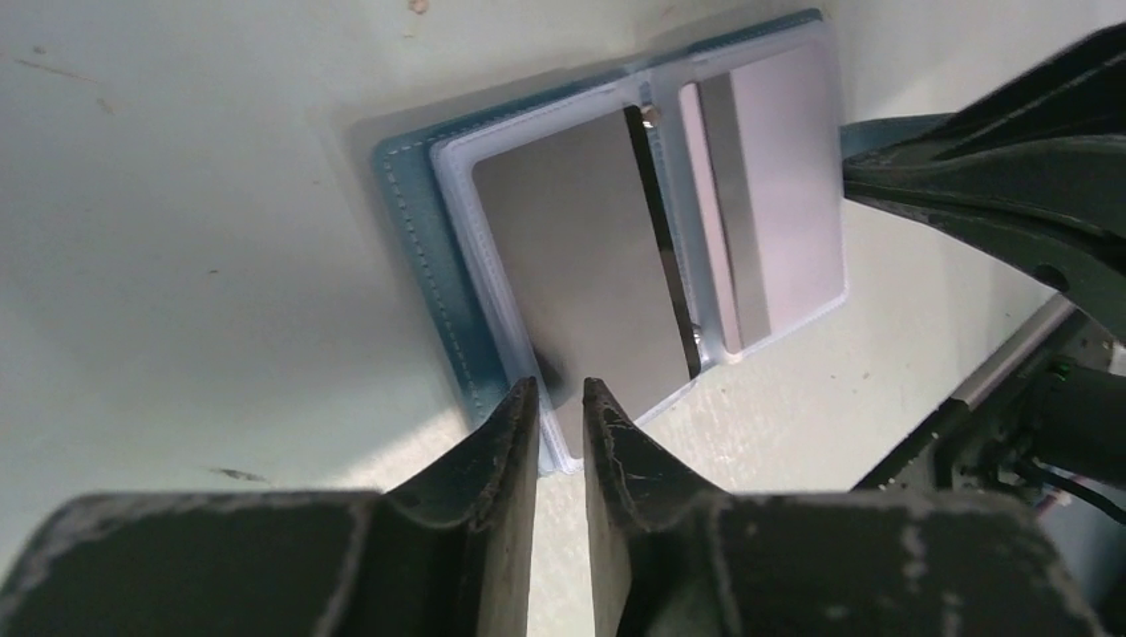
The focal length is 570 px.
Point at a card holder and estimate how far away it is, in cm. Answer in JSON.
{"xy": [615, 209], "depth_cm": 15.8}
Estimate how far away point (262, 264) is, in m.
0.12
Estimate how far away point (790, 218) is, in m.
0.18
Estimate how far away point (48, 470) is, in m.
0.11
